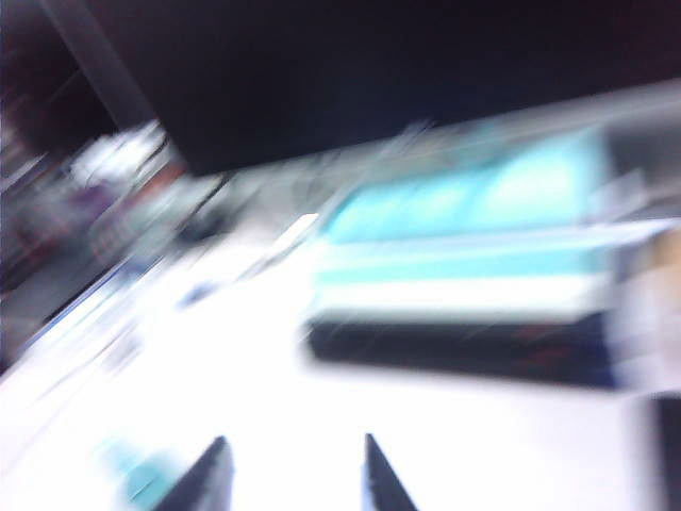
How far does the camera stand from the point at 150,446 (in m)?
0.484

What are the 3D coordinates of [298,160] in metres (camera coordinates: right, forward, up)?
(-0.046, 0.459, 0.089)

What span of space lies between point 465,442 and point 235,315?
0.351m

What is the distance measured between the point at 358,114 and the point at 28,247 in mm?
881

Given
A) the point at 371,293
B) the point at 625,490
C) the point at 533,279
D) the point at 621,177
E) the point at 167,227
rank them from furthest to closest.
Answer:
the point at 167,227
the point at 621,177
the point at 371,293
the point at 533,279
the point at 625,490

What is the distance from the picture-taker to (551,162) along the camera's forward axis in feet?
1.510

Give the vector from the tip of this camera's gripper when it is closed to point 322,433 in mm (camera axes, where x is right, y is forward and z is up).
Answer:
(-12, 324, -119)

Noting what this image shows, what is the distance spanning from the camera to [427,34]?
0.361m

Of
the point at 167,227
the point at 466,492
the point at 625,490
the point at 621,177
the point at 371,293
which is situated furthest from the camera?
the point at 167,227

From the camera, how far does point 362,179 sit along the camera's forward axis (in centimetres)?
58.9

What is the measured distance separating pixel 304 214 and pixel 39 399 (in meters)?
0.424

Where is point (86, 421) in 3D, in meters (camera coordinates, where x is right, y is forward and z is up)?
(-0.297, 0.555, -0.191)

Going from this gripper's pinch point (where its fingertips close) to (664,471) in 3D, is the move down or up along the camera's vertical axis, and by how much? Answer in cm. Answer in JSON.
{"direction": "down", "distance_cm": 9.7}

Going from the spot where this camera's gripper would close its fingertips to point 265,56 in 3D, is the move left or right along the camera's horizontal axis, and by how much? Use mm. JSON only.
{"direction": "left", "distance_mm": 59}

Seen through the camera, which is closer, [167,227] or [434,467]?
[434,467]

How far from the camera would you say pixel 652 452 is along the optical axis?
30.9 centimetres

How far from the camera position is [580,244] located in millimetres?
351

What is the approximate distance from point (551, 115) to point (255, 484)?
0.379 meters

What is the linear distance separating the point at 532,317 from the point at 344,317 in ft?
0.554

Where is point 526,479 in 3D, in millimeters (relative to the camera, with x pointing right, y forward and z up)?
(121, 327, -152)

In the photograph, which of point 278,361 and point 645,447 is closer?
point 645,447

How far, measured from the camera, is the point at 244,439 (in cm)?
44.7

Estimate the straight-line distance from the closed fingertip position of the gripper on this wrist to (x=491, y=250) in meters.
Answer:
0.312

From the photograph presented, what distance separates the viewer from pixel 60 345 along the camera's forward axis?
68.4 cm

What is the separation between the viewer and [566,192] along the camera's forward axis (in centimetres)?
41.3

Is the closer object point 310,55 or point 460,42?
point 460,42

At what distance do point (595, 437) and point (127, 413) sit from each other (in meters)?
0.466
